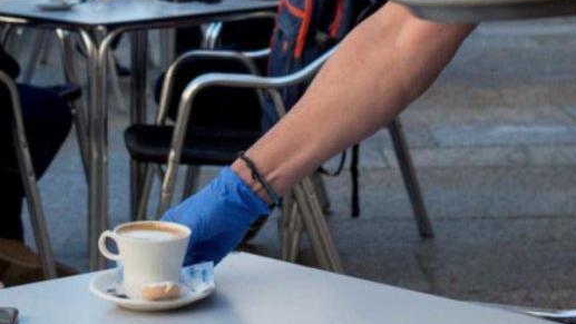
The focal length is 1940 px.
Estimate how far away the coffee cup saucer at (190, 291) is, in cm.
241.0
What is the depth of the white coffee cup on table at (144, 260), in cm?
236.1
